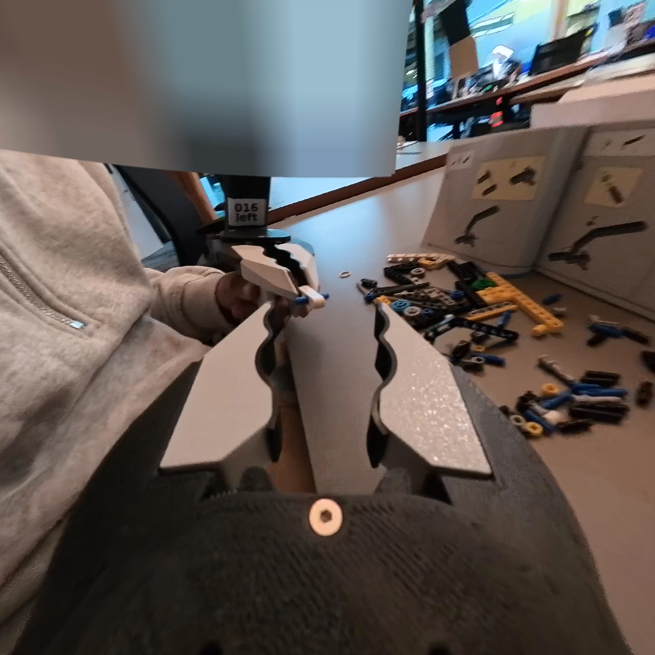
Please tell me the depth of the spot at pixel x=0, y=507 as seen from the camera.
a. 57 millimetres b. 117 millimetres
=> b. 117 millimetres
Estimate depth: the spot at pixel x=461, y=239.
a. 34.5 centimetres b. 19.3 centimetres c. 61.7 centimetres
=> a. 34.5 centimetres
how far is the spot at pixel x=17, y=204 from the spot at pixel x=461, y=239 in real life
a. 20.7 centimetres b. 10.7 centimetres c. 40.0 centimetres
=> c. 40.0 centimetres
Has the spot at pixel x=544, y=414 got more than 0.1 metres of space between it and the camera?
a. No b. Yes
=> b. Yes
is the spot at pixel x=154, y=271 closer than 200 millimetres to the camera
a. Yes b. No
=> b. No
